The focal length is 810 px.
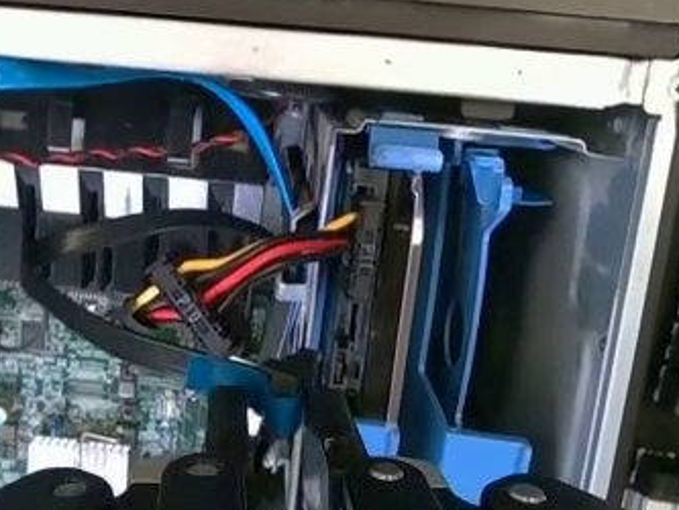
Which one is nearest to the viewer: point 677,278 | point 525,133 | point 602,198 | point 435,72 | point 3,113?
point 435,72

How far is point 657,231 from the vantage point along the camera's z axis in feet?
0.616

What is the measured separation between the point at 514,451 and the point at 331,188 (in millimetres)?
81

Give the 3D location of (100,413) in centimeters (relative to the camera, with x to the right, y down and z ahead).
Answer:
(-10.6, 7.1, 35.2)

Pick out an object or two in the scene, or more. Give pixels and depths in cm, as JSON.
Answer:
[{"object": "disk", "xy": [374, 284], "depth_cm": 20.3}]

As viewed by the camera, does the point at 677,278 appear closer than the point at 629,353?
No

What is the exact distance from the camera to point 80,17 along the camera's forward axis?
0.540 ft

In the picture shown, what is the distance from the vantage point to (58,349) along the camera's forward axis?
34.3 centimetres

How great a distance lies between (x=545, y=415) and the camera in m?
0.233

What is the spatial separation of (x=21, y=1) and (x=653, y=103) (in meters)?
0.137

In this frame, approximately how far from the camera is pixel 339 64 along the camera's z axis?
171 millimetres

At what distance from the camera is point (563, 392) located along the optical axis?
225 millimetres

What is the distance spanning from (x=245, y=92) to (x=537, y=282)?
0.334ft

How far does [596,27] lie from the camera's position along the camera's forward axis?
0.174 metres

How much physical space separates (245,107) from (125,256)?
69 millimetres

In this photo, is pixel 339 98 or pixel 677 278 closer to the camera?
pixel 339 98

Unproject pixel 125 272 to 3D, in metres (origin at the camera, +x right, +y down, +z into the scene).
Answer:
(-0.070, 0.006, 0.259)

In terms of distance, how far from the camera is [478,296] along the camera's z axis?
0.748 feet
